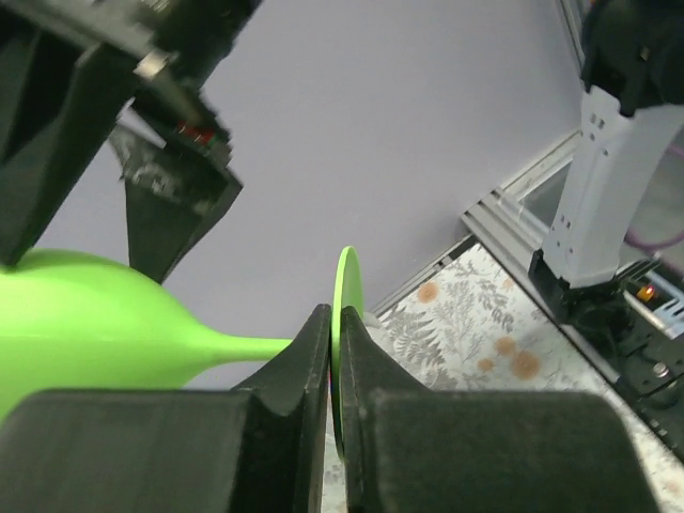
### What distance is the spot at pixel x=128, y=56 from the camera at?
A: 15.2 centimeters B: 156.0 centimeters C: 71.8 centimeters D: 33.0 centimeters
A

### Can you tell how far the spot at pixel x=174, y=241 is from the camera?
A: 63.0 centimeters B: 38.2 centimeters C: 14.0 centimeters D: 23.2 centimeters
D

### Please compare the spot at pixel x=319, y=219 and the spot at pixel x=490, y=433 and say which is nearer to the camera.
A: the spot at pixel x=319, y=219 B: the spot at pixel x=490, y=433
B

### Could you estimate how far the spot at pixel x=43, y=138 is from the camera?
A: 14.0 centimeters B: 48.6 centimeters C: 26.1 centimeters
A

### From the camera's point of view, is the spot at pixel x=93, y=61 or the spot at pixel x=126, y=259 farther away?
A: the spot at pixel x=93, y=61 B: the spot at pixel x=126, y=259
B

### Could you work out the distance between the spot at pixel x=319, y=219 and the spot at pixel x=43, y=138?
A: 38.0 centimeters B: 55.8 centimeters
B

